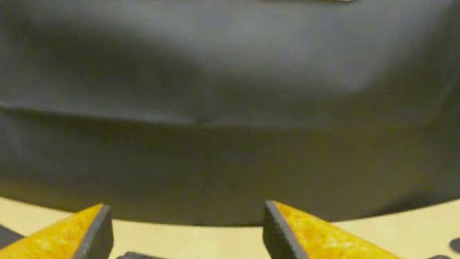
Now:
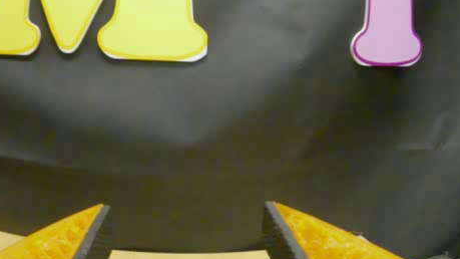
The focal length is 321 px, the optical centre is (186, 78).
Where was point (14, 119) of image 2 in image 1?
[136, 71]
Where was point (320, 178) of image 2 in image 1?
[453, 134]
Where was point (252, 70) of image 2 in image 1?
[405, 14]
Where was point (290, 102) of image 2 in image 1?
[437, 50]
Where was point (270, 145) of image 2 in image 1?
[419, 95]
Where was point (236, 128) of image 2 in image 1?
[392, 76]
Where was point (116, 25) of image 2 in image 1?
out of view
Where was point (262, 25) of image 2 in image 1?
out of view
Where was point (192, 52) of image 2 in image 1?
out of view
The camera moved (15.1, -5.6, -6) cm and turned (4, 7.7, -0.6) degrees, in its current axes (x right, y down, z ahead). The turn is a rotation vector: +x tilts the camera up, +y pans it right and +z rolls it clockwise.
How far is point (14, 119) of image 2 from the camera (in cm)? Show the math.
Same point in image 1: (136, 71)
Lens distortion: too large to triangulate
Estimated depth: about 44.1 cm
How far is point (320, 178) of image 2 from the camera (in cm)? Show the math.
Same point in image 1: (453, 134)
Lens distortion: too large to triangulate
Estimated depth: about 48.9 cm
